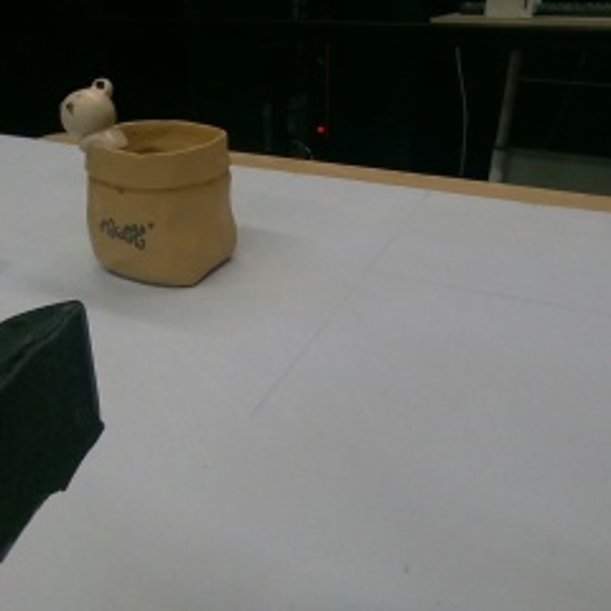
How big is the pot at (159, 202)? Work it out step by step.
Physical size ≈ 7.8 cm
Edge pixels: (86, 208), (229, 199)
Size in the image = √((229 - 86)² + (208 - 199)²) = 143 px
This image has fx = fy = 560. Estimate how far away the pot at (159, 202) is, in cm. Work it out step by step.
Distance = focal length · physical size / size in the image = 560 · 7.8 / 143 = 30.5 cm
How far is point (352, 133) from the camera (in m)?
1.78
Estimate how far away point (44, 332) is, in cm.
7.7
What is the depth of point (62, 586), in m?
0.16
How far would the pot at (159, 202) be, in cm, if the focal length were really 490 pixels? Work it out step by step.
Distance = focal length · physical size / size in the image = 490 · 7.8 / 143 = 26.7 cm
